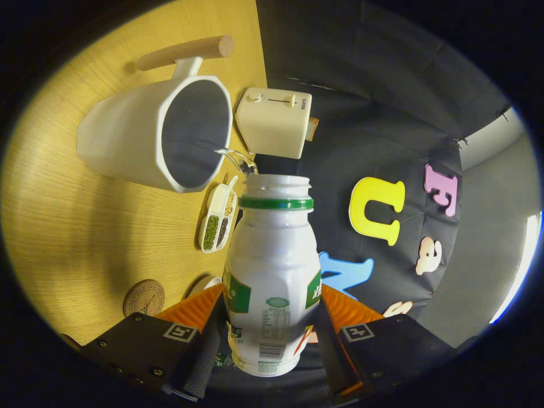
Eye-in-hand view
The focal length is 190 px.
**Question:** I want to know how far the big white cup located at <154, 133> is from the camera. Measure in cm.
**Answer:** 6.1 centimetres

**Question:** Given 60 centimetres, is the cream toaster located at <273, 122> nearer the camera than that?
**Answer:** Yes

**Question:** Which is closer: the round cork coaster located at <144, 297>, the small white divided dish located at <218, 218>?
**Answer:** The round cork coaster

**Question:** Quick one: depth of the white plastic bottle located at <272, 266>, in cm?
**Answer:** 8.2 centimetres

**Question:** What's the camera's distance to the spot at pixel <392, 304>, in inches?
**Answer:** 25.3 inches

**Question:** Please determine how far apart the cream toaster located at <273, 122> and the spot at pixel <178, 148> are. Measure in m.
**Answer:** 0.270 metres

